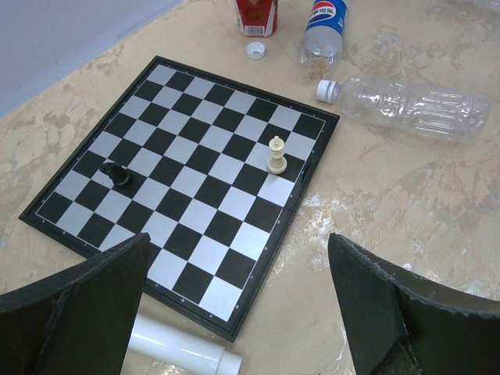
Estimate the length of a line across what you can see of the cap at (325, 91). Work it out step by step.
Physical span ≈ 2.9 cm
Opposite edges: (323, 101), (328, 80)
Apparent span = √((328 − 323)² + (101 − 80)²) = 22 px
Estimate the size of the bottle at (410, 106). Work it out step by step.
Physical span ≈ 21.2 cm
Opposite edges: (318, 86), (484, 122)
Apparent span = √((484 − 318)² + (122 − 86)²) = 170 px
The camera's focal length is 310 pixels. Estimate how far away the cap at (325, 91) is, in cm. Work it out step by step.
Distance = focal length × physical span / apparent span = 310 × 2.9 / 22 = 40.9 cm
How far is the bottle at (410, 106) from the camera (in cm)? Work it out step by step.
Distance = focal length × physical span / apparent span = 310 × 21.2 / 170 = 38.7 cm
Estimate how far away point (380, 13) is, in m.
0.538
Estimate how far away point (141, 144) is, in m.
0.422
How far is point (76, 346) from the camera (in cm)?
8.5
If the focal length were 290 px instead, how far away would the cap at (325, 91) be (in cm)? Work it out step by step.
Distance = focal length × physical span / apparent span = 290 × 2.9 / 22 = 38.2 cm
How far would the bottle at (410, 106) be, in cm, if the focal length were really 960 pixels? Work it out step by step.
Distance = focal length × physical span / apparent span = 960 × 21.2 / 170 = 119.7 cm
